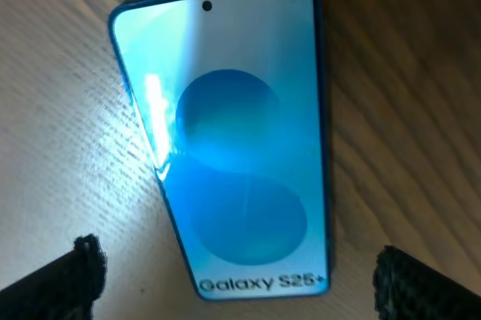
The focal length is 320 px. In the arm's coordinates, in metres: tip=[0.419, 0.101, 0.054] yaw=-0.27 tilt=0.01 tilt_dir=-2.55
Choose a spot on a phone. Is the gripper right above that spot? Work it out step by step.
Phone: pixel (218, 48)
Going straight down, the gripper lands at: (238, 176)
Offset right in the image ≈ -0.008 m
Offset up in the image ≈ 0.055 m
Image right, in the arm's axes = (cos(yaw), sin(yaw)) = (cos(-0.27), sin(-0.27)) = (0.964, -0.267)
Image up, in the arm's axes = (-sin(yaw), cos(yaw)) = (0.267, 0.964)
Move = offset right * image right + offset up * image up = -0.008 * (0.964, -0.267) + 0.055 * (0.267, 0.964) = (0.007, 0.055) m
Goal = tip + move = (0.419, 0.101) + (0.007, 0.055) = (0.426, 0.156) m
Length of the move = sqrt(0.007^2 + 0.055^2) = 0.055 m
Lined up (within 0.02 m)? 0.055 >= 0.02, so no
